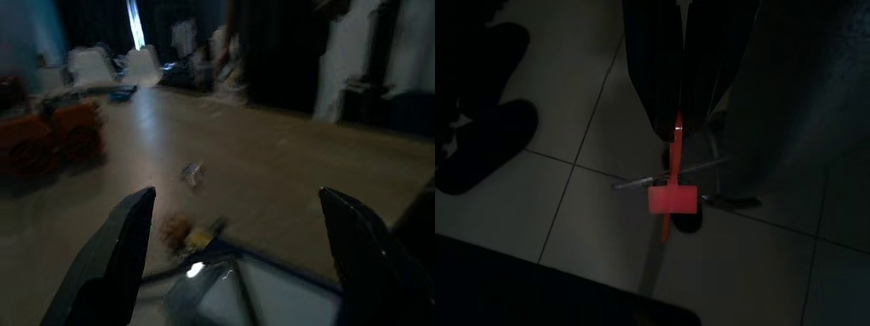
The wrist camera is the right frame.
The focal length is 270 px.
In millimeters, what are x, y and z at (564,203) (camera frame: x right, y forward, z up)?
(-214, 653, -84)

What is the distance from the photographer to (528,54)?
0.729 metres

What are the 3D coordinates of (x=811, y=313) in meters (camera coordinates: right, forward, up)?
(0.369, 0.623, -0.339)

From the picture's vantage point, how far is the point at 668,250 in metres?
0.636

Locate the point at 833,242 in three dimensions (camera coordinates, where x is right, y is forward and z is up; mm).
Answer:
(438, 648, -178)

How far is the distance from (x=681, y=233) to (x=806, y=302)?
0.332 m

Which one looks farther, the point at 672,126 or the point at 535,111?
the point at 535,111

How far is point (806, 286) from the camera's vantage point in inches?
24.86

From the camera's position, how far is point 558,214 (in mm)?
648

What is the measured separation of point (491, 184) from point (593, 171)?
25.5 centimetres

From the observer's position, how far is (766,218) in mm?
651

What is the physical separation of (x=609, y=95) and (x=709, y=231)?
1.396ft

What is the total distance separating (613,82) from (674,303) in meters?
0.563

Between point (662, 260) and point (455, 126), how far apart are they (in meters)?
0.624

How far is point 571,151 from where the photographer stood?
67.6 cm

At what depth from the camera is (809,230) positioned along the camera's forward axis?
65.0 cm

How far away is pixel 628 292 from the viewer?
61.8 centimetres

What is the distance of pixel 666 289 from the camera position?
0.622 meters

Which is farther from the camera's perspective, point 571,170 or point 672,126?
point 571,170

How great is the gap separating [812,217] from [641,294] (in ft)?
1.483

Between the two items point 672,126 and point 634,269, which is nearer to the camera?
point 672,126
